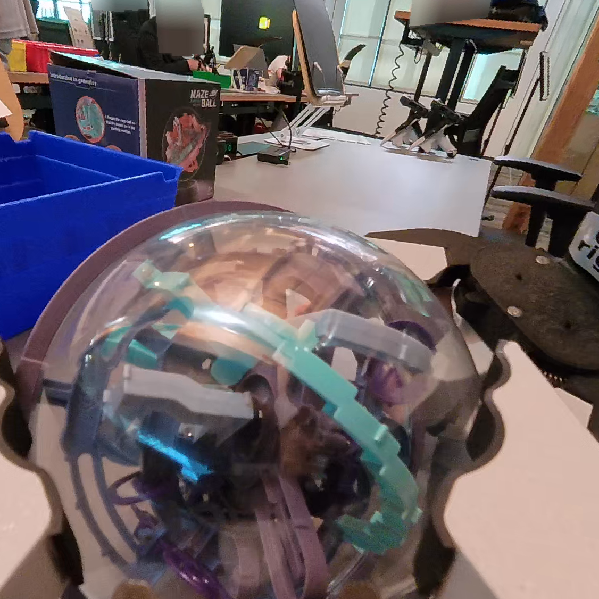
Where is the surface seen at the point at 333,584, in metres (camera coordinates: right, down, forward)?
(0.009, 0.079, 0.109)

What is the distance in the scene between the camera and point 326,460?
109 millimetres

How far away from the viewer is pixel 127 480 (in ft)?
0.343

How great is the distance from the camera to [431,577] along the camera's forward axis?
0.069 metres

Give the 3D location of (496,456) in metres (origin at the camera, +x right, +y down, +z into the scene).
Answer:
(0.038, 0.031, 0.084)

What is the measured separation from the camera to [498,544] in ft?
0.216

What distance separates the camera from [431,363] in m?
0.126

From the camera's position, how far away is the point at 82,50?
86.36 inches

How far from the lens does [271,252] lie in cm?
13.4

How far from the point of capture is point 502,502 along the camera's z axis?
0.074 metres

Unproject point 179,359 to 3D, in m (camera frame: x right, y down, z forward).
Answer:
(-0.032, 0.017, 0.109)

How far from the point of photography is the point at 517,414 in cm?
9.7
